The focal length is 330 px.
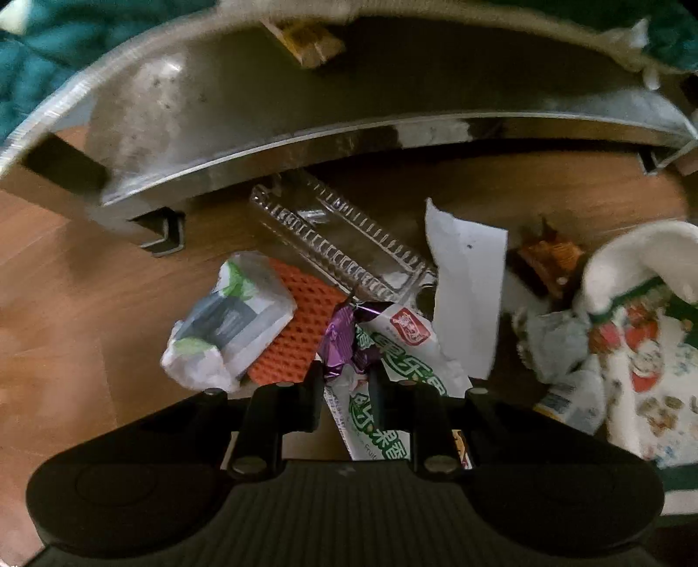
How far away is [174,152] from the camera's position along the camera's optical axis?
152 millimetres

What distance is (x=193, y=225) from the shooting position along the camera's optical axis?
260 mm

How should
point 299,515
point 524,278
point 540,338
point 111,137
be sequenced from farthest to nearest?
point 524,278, point 540,338, point 111,137, point 299,515

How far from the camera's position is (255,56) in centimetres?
15.7

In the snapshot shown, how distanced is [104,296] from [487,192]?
37.0cm

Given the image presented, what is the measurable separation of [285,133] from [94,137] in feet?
0.46

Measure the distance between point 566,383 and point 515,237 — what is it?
0.13 meters

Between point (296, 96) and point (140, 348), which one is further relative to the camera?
point (140, 348)

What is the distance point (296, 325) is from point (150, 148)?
0.508 ft

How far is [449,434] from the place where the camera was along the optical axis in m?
0.07

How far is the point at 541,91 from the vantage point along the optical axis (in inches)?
5.93

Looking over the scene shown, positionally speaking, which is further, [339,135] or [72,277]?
[72,277]

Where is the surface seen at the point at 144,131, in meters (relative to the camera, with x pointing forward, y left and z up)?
(0.153, 0.122, 0.097)

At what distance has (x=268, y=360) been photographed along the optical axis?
231mm

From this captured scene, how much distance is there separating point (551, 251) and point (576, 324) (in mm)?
65

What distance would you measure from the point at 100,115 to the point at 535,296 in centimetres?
37.0

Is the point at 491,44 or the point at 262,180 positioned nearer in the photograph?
the point at 491,44

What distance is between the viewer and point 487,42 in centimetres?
15.4

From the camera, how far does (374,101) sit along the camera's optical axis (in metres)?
0.15

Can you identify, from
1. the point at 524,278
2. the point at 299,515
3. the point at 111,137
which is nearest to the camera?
the point at 299,515

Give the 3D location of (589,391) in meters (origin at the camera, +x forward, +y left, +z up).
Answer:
(0.200, -0.197, -0.081)

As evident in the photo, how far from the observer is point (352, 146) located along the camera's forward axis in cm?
16.7

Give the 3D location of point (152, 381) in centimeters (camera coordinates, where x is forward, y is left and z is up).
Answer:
(25.1, 17.4, -8.2)
